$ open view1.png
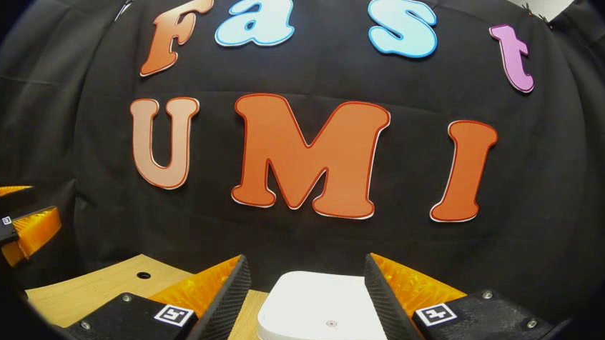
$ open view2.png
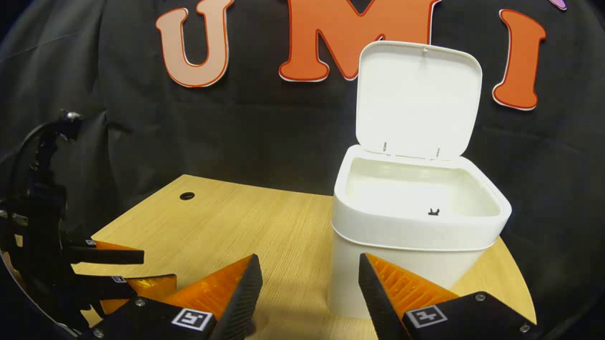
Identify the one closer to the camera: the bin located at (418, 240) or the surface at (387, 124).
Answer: bin located at (418, 240)
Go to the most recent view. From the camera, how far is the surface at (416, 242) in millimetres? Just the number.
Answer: 181
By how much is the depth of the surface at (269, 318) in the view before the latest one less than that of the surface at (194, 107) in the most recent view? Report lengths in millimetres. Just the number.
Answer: 368
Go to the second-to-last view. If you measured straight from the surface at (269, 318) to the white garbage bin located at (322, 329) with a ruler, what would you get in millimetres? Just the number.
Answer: 72
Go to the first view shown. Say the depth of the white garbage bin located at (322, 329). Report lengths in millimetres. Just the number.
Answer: 228
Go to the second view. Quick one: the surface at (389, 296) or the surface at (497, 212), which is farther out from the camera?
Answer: surface at (497, 212)
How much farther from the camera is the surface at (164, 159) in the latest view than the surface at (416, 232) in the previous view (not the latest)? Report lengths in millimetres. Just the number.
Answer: 248
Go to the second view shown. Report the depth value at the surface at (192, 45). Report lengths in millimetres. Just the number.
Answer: 496
